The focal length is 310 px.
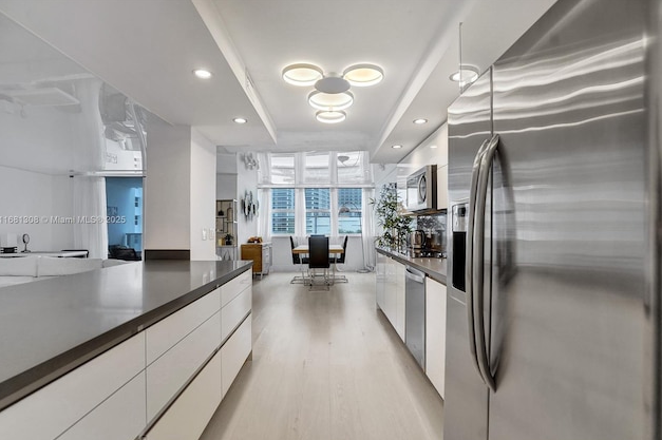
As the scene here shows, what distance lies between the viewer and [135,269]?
2.30 meters

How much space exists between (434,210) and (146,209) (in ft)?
9.79

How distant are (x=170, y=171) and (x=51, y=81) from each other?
1.63m

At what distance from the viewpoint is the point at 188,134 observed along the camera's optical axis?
3005 mm

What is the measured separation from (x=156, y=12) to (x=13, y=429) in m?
1.57

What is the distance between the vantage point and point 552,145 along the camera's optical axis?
2.37ft

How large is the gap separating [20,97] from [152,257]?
2.54 m

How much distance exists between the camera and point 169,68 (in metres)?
1.89

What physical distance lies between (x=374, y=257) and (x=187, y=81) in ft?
23.4

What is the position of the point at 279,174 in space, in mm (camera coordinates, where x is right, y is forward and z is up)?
(-1478, 8763, 1296)

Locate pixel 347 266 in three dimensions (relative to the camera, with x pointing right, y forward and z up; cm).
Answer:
(48, 872, -132)

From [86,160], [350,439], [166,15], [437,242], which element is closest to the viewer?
[166,15]

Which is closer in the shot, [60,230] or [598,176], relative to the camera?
[598,176]

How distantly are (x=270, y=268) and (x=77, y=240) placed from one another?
466 centimetres

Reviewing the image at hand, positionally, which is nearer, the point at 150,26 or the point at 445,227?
the point at 150,26

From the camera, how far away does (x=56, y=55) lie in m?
2.61

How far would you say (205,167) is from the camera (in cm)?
337

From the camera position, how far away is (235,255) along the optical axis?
6.85m

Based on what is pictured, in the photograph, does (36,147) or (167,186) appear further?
(36,147)

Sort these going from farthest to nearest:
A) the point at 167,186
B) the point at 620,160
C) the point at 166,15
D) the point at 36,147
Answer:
the point at 36,147 > the point at 167,186 > the point at 166,15 > the point at 620,160

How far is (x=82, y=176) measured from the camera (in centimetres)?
710

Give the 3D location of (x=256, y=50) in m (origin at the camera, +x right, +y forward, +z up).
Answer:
(-0.55, 2.24, 1.24)

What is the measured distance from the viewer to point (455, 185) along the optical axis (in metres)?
1.29
